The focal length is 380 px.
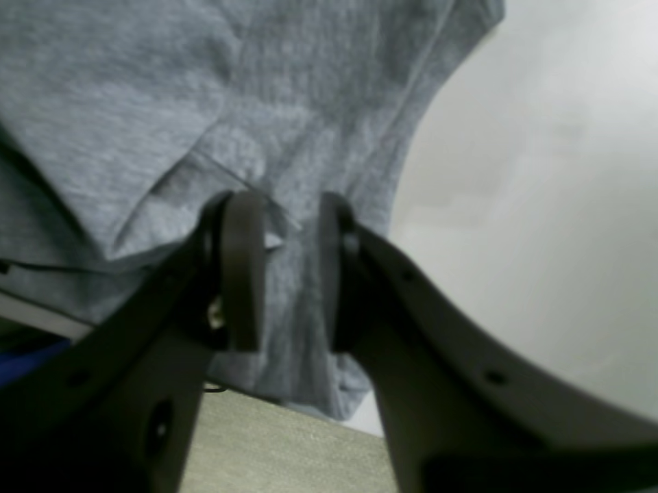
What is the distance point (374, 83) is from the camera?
0.168 meters

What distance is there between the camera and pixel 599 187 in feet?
0.593

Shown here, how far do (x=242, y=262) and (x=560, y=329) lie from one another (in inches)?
6.54

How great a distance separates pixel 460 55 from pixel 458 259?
92mm

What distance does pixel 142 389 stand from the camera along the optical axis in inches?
2.42

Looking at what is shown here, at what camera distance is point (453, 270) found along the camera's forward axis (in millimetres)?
186

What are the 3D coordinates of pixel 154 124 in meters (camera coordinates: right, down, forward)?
(-0.080, -0.056, 0.164)

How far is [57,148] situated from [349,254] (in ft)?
0.435

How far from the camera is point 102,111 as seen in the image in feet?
0.529

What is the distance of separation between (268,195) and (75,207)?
0.254 ft

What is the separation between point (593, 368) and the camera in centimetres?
18.8

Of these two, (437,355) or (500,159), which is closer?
(437,355)

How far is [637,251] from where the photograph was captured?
0.183m

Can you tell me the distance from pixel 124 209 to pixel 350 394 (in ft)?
0.423

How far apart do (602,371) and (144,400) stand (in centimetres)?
20.4

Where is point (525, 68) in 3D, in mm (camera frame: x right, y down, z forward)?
(87, -80, 177)

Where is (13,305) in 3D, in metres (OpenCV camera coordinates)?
(-0.179, 0.034, 0.194)

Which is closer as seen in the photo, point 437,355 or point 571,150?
point 437,355

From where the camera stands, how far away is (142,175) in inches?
5.69

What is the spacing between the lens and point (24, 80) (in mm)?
164

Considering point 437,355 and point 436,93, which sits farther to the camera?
point 436,93
